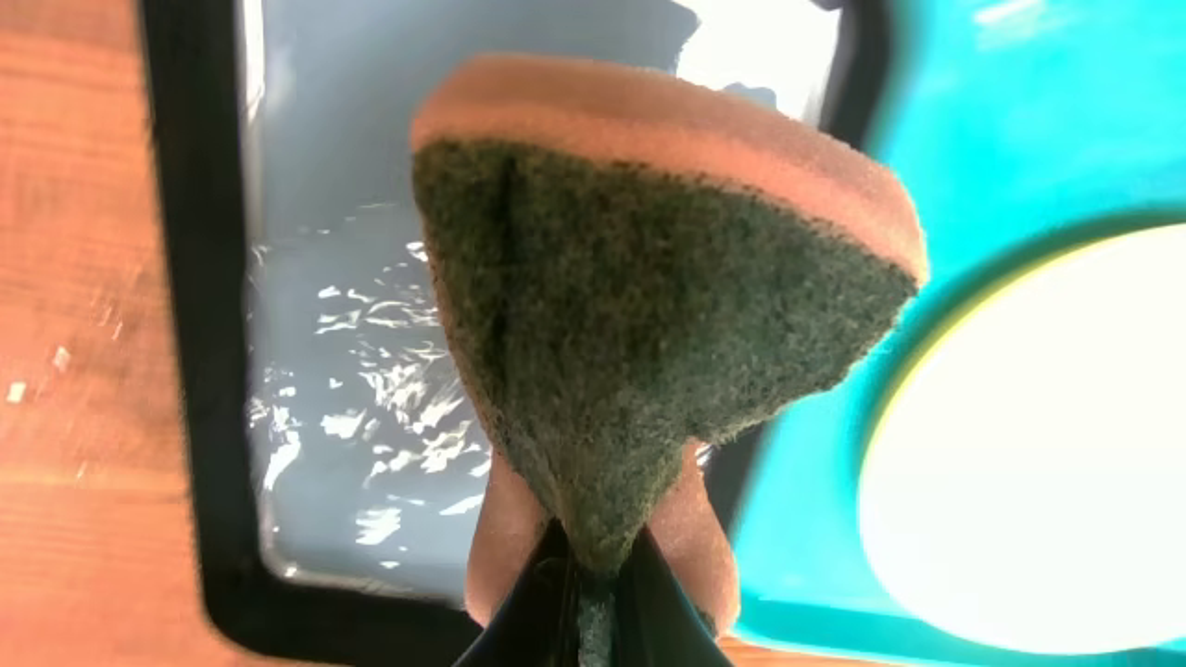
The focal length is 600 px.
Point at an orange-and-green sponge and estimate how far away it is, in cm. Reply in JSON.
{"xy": [647, 295], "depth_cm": 8.3}
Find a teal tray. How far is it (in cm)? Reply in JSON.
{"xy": [1038, 167], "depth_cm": 19.2}
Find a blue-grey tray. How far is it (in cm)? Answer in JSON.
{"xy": [334, 334], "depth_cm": 21.6}
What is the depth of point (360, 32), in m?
0.174
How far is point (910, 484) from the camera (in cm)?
24.1
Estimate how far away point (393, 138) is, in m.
0.187
